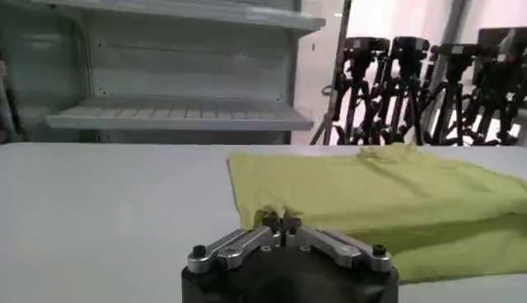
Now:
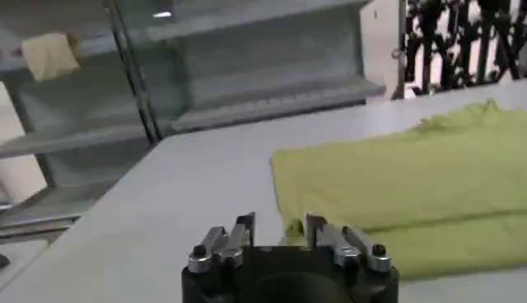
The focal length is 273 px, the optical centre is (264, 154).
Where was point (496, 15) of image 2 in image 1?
[411, 77]
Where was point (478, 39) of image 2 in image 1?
[395, 95]
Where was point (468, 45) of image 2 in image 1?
[388, 98]
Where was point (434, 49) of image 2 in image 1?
[360, 95]
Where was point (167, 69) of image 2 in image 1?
[55, 45]
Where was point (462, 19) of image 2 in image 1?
[387, 73]
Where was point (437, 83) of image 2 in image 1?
[359, 127]
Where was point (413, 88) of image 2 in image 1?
[337, 127]
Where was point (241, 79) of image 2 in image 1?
[159, 80]
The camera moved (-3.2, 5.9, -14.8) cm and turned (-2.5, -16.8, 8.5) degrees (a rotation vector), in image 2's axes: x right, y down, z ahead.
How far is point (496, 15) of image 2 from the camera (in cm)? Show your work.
Match in image 1: (411, 77)
Lens distortion: small
Without the rotation = (411, 77) rotated by (2.5, 16.8, -8.5) degrees = (522, 10)
Parallax in x = 522 − 496 = 26 px
Pixels from centre = 522 − 264 = 258 px
Depth = (focal length × move right − pixels from centre × move ahead) / parallax = (273 × (-3.2) − 258 × (-14.8)) / 26 = (-873.6 − (-3818.4)) / 26 = 2944.8 / 26 = 113.3 cm
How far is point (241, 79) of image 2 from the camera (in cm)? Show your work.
Match in image 1: (159, 80)
Lens distortion: small
Without the rotation = (159, 80) rotated by (2.5, 16.8, -8.5) degrees = (233, 82)
Parallax in x = 233 − 241 = -8 px, too small to triangulate
Estimated depth ≈ 143.8 cm
